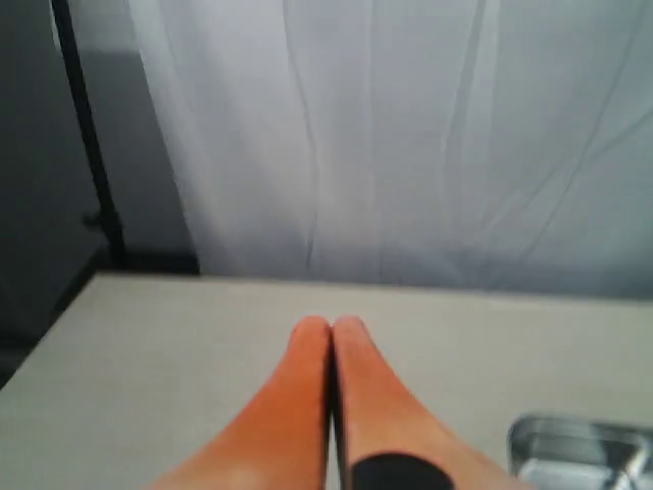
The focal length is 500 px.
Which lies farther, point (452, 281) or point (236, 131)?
point (452, 281)

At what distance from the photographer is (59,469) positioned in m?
0.502

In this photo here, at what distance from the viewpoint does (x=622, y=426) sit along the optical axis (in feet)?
1.476

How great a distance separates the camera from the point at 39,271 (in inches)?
38.01

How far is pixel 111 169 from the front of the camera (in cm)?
77.6

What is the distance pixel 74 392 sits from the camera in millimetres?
580

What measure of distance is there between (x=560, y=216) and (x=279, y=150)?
1.318 feet

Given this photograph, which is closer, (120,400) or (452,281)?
(120,400)

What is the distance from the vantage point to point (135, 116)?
71.6 cm

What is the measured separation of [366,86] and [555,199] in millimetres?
301

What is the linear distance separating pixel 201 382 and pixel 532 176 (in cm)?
49.4

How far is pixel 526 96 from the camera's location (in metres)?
0.612

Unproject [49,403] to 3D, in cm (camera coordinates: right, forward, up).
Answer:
(-30.8, 56.8, -20.3)

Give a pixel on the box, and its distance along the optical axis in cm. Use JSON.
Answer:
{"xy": [582, 449], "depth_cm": 47.3}

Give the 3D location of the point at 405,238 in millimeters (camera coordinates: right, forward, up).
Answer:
(122, 757, -24)

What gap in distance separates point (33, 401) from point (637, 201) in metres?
0.783

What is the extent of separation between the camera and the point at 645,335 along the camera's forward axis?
0.641 metres

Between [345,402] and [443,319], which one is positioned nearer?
[345,402]
